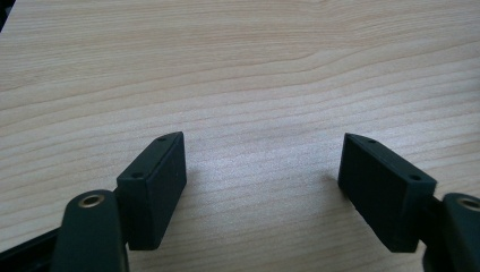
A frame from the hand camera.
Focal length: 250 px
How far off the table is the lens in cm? 10.8cm.
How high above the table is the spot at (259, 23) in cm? 0.0cm.
